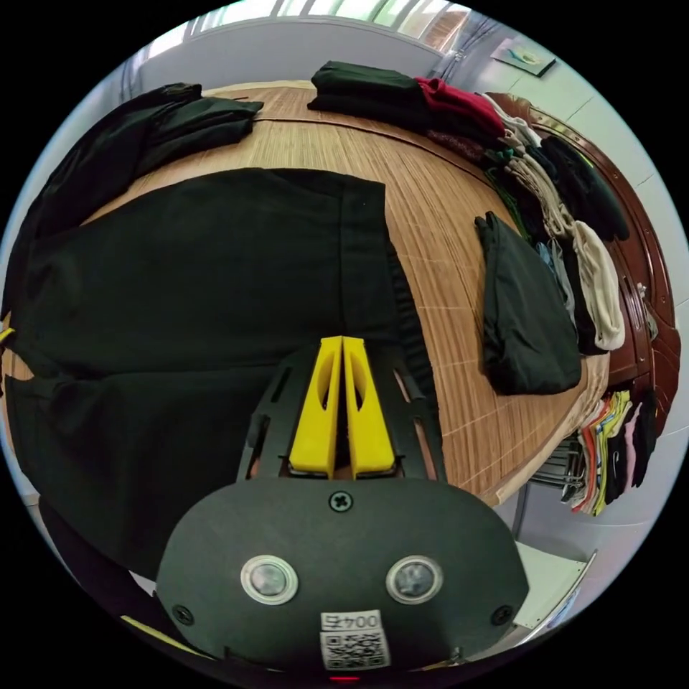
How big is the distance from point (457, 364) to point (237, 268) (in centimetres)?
21.8

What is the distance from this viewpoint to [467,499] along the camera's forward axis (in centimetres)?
4.2

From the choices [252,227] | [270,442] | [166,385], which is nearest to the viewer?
[270,442]

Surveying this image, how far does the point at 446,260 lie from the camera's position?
20.9 centimetres

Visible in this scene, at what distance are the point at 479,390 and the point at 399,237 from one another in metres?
0.186

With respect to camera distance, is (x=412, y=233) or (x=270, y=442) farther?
(x=412, y=233)

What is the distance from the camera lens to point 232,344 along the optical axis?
0.130m

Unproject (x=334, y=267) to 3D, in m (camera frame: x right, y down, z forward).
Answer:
(-0.009, -0.073, 0.167)

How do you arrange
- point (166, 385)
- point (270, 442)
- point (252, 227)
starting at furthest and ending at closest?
1. point (252, 227)
2. point (166, 385)
3. point (270, 442)

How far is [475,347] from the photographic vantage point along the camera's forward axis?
18.9 cm

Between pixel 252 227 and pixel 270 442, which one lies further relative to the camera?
pixel 252 227

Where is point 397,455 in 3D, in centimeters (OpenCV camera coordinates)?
(1.8, 3.5, 6.0)

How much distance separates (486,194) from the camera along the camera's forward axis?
32.7cm

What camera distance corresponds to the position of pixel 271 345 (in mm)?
138

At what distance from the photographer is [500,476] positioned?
6.38 inches

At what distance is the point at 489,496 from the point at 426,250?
29.4cm

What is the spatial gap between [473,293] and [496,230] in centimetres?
12.7

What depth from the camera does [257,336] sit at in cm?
13.6

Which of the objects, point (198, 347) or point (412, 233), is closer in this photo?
point (198, 347)

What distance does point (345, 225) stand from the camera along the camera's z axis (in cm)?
18.1

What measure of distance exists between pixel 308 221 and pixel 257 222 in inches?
1.96

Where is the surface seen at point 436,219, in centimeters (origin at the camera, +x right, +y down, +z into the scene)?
(12.8, -18.2, 22.6)

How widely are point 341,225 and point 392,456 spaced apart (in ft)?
0.664
